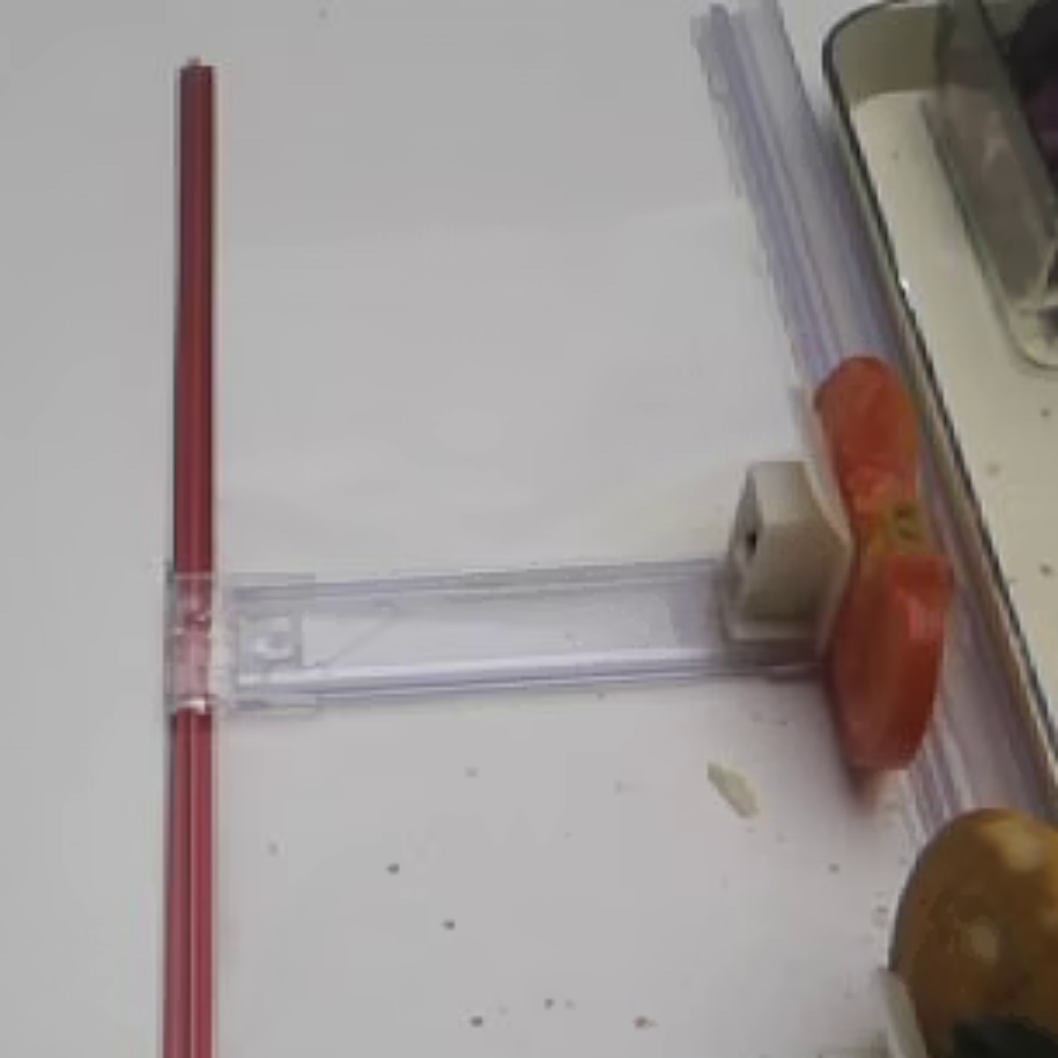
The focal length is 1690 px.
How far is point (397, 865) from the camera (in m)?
0.38
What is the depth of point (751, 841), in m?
0.37
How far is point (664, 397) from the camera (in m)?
0.45
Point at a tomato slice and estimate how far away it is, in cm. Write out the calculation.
Position in the image: (886, 643)
Endpoints: (877, 361), (893, 767)
Apparent span = √((893 − 877)² + (767 − 361)²) = 406 px
True span ≈ 8.9 cm
Depth = focal length × true span / apparent span = 1690 × 8.9 / 406 = 37.0 cm
